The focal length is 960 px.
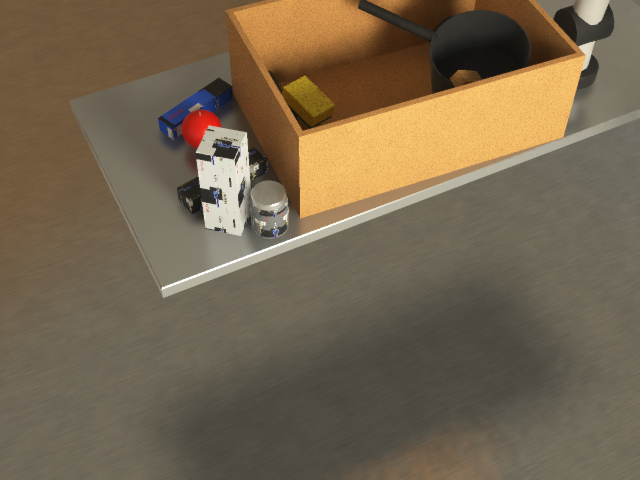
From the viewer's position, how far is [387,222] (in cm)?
277.6

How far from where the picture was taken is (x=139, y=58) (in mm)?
3241

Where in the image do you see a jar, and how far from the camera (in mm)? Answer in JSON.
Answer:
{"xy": [269, 209], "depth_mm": 1787}

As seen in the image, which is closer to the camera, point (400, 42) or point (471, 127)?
point (471, 127)

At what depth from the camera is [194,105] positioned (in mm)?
2044

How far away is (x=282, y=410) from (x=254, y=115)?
0.781 metres

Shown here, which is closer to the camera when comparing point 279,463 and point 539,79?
point 539,79

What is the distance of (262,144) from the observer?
2.005 meters

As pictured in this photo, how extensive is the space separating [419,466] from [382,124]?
91.0 cm

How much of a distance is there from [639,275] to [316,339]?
91.5 cm

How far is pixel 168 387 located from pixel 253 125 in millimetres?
764

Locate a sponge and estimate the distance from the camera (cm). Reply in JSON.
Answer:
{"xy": [308, 102], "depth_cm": 197.6}

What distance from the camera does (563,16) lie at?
2043mm

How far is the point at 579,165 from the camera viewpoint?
2928mm

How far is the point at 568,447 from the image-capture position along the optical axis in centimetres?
231.8

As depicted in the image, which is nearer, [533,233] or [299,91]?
[299,91]

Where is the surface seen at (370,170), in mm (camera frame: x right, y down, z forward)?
(98, -135, 1868)

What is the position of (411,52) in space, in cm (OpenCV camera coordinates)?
(21.0, -43.0, 221.3)

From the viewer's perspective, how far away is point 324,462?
2.290 m
